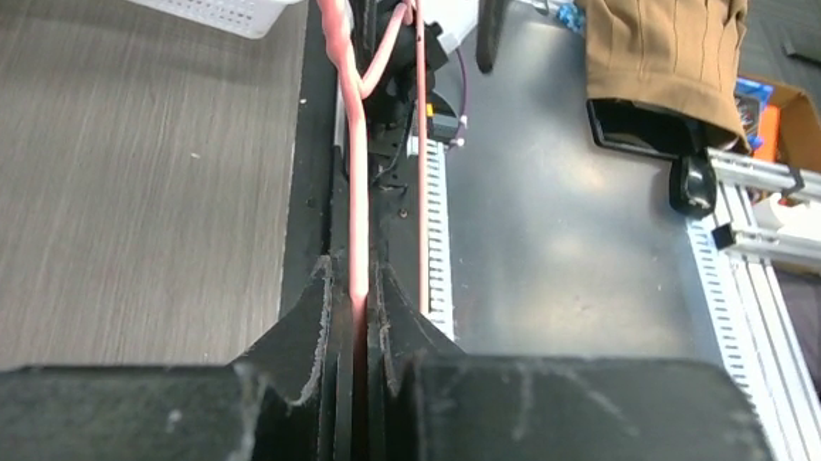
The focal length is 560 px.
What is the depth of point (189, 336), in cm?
46.8
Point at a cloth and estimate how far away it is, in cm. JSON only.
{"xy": [665, 7], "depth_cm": 72.3}
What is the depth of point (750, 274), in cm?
70.7
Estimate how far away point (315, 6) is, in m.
0.688
